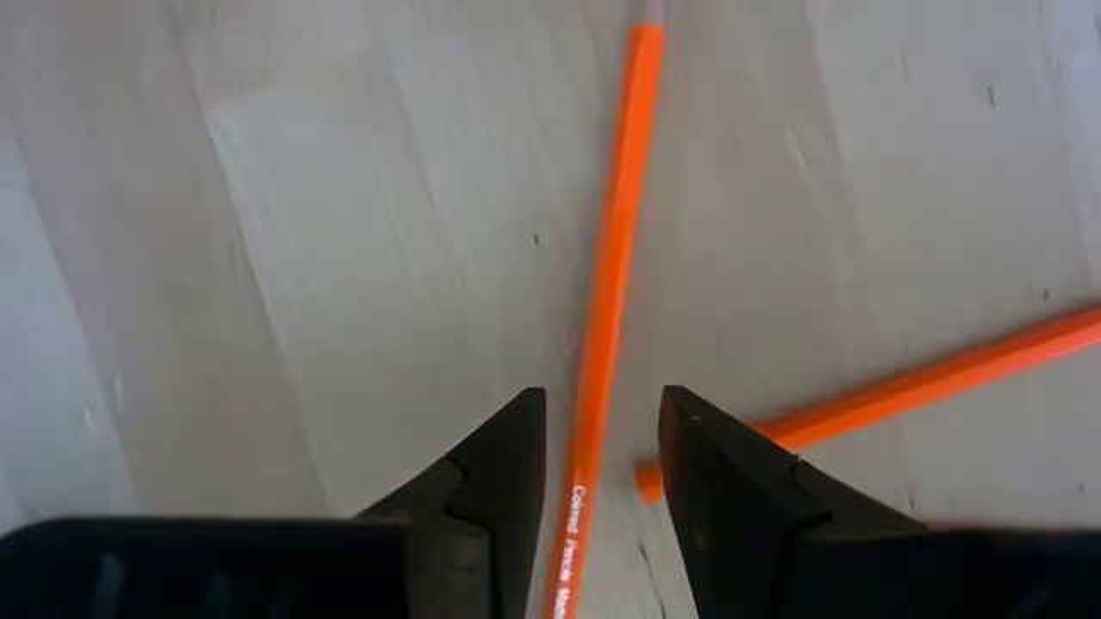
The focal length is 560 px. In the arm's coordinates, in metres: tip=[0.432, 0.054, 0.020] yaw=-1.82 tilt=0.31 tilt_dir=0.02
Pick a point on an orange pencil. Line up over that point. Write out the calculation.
Orange pencil: pixel (606, 327)
Going straight down, the gripper lands at: (606, 393)
Gap right in the image: about 0.000 m
Gap up in the image: about 0.015 m
Image right, in the arm's axes = (cos(yaw), sin(yaw)) = (cos(-1.82), sin(-1.82)) = (-0.247, -0.969)
Image up, in the arm's axes = (-sin(yaw), cos(yaw)) = (0.969, -0.247)
Move = gap right * image right + gap up * image up = 0.000 * (-0.247, -0.969) + 0.015 * (0.969, -0.247) = (0.015, -0.004) m
Goal = tip + move = (0.432, 0.054) + (0.015, -0.004) = (0.447, 0.050) m
Distance to move = sqrt(0.015^2 + (-0.004)^2) = 0.016 m
Lined up to begin with (within 0.02 m)? 0.016 < 0.02, so yes
